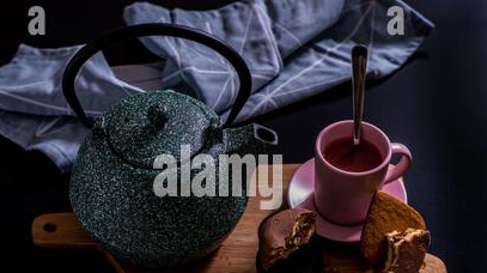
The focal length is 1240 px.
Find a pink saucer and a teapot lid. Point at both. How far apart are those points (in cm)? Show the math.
Pink saucer: at (323, 225), depth ≈ 111.8 cm
Teapot lid: at (157, 126), depth ≈ 100.1 cm
Difference across the image ≈ 16.6 cm
Depth difference = 111.8 - 100.1 = 11.7 cm
Distance = √(difference across the image² + depth difference²) = √(16.6² + 11.7²) = 20.3 cm
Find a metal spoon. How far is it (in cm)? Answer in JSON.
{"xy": [358, 88], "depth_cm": 103.9}
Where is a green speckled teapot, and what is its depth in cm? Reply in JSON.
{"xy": [137, 153], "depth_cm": 99.9}
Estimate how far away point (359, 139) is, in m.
1.082
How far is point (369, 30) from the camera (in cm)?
125.7
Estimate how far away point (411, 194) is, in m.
1.165
